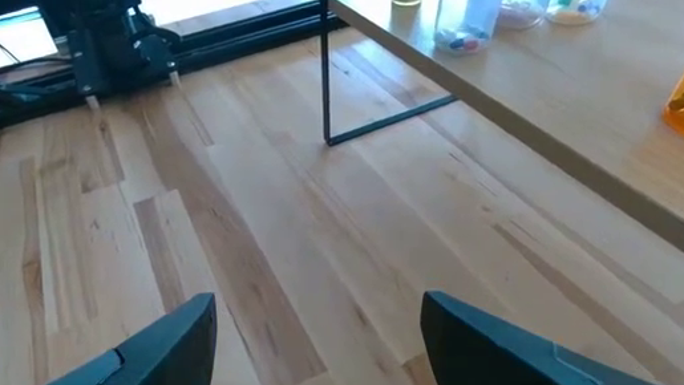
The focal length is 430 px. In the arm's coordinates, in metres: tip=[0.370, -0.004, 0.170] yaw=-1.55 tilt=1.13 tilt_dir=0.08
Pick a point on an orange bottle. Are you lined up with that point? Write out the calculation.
Orange bottle: at (682, 113)
Where the gripper would land if lowered vertically: below the image
Error right in the image ~ 0.169 m
Error up in the image ~ 0.115 m
Image right, in the arm's axes = (cos(yaw), sin(yaw)) = (cos(-1.55), sin(-1.55)) = (0.021, -1.000)
Image up, in the arm's axes = (-sin(yaw), cos(yaw)) = (1.000, 0.021)
Move = error right * image right + error up * image up = 0.169 * (0.021, -1.000) + 0.115 * (1.000, 0.021) = (0.119, -0.167) m
Goal = tip + move = (0.370, -0.004) + (0.119, -0.167) = (0.489, -0.171) m
Distance to move = sqrt(0.119**2 + (-0.167)**2) = 0.205 m
Lined up (within 0.02 m)? 0.205 >= 0.02, so no
